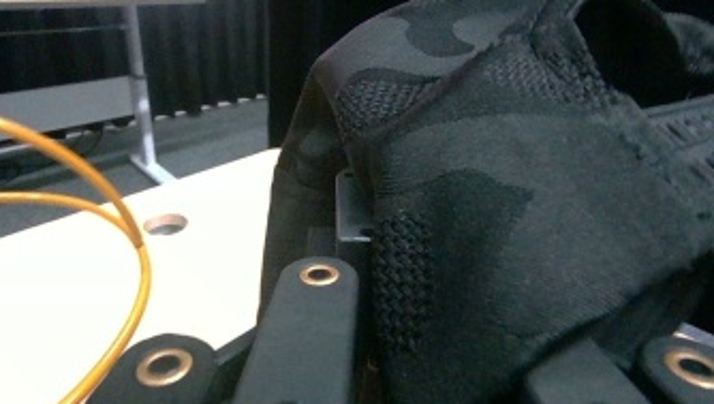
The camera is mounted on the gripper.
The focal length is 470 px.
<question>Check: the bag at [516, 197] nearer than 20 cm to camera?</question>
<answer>yes</answer>
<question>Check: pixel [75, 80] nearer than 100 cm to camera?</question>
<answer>no</answer>
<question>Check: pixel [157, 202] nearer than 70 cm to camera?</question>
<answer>yes</answer>
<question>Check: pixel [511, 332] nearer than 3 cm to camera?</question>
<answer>no</answer>
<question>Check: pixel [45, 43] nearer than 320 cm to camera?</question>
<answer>yes</answer>
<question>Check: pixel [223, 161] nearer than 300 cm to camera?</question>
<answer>yes</answer>
